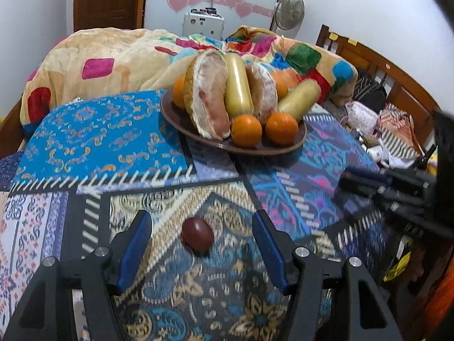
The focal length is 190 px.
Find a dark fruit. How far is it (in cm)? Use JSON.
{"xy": [198, 237], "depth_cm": 11.8}
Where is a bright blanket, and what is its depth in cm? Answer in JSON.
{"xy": [126, 58], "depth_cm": 45.7}
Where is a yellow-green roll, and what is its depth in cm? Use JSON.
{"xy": [238, 87], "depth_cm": 21.3}
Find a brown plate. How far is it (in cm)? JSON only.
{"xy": [293, 147], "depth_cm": 19.0}
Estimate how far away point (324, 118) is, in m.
0.314
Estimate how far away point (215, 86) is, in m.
0.197
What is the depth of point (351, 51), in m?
0.972
